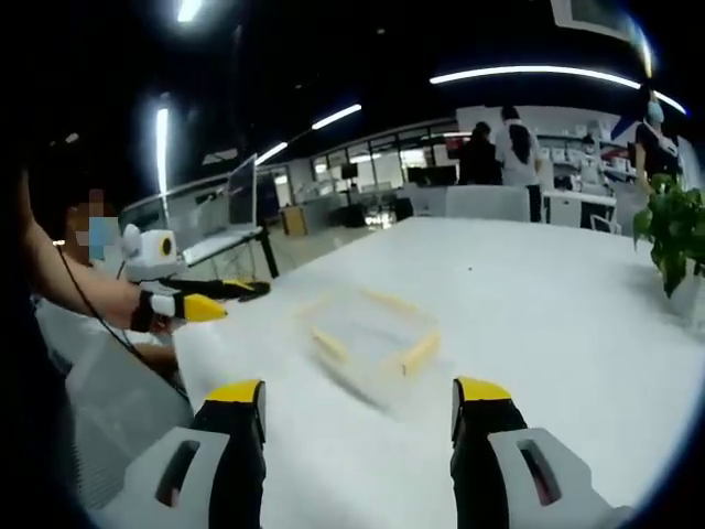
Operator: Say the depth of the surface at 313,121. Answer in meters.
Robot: ~4.328 meters.
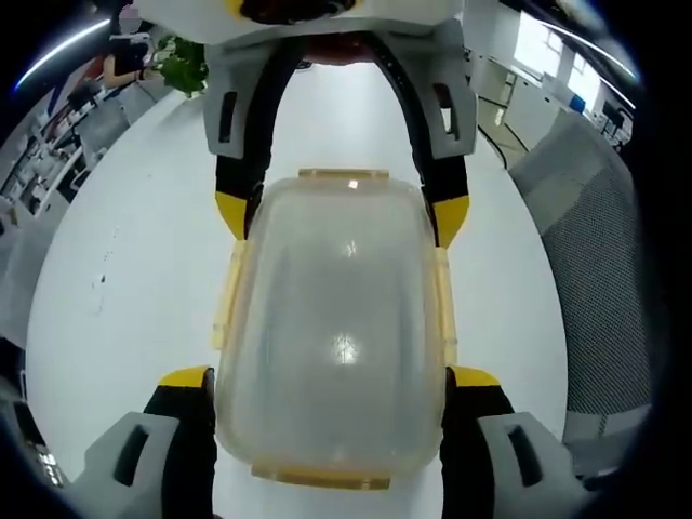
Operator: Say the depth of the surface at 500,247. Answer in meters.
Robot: ~0.195 meters.
